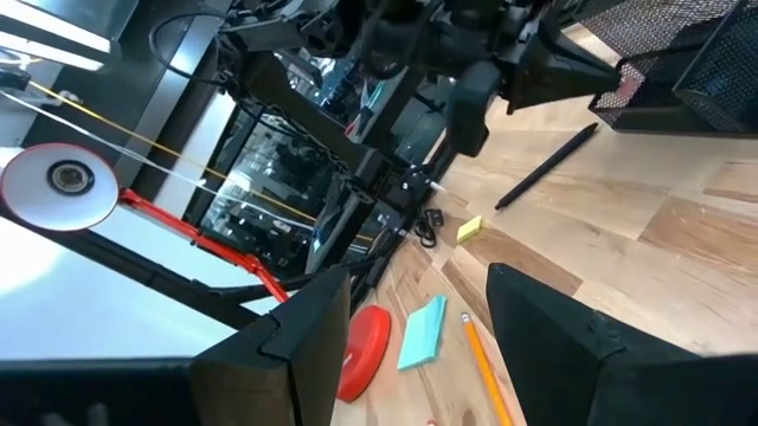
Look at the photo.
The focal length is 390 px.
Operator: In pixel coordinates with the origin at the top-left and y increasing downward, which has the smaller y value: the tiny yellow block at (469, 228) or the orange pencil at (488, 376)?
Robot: The tiny yellow block.
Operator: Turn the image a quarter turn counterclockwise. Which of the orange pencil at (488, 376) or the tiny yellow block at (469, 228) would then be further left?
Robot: The tiny yellow block.
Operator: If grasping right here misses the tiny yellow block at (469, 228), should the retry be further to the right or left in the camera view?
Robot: Right.
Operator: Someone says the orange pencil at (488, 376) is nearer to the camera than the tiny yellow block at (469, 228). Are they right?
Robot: Yes.
